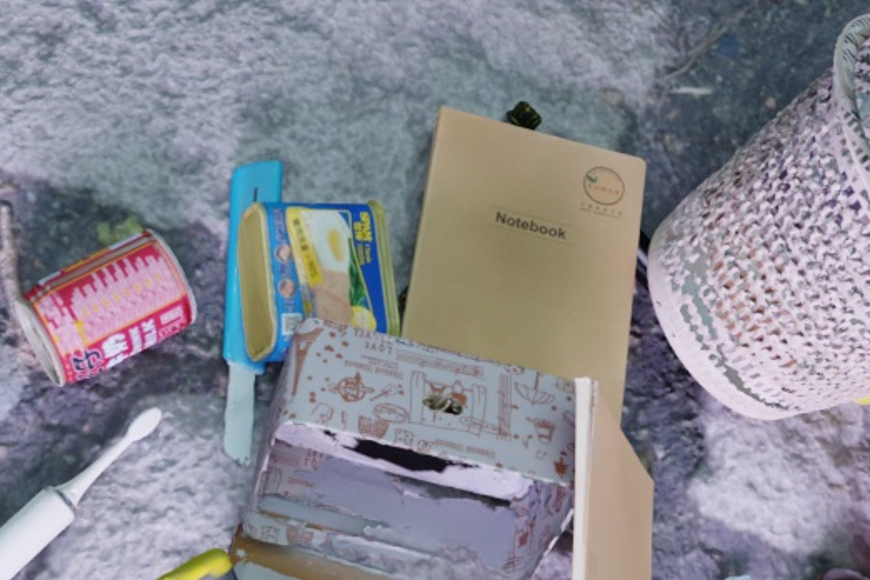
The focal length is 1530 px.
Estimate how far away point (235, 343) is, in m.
0.963
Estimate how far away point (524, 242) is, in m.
0.978
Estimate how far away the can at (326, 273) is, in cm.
95.3
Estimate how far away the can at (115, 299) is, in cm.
93.0
